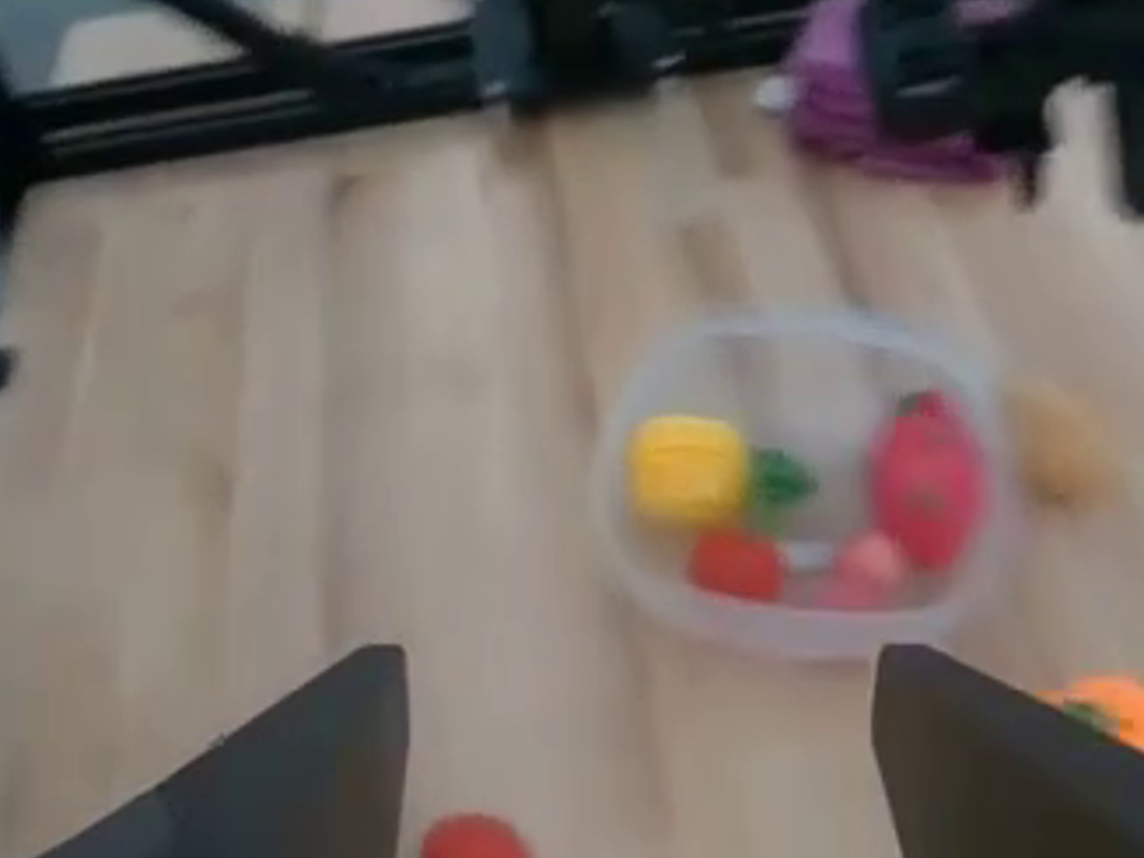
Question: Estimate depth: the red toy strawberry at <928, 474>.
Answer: approximately 469 millimeters

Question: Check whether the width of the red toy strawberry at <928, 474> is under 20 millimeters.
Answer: no

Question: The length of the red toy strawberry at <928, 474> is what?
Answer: approximately 76 millimeters

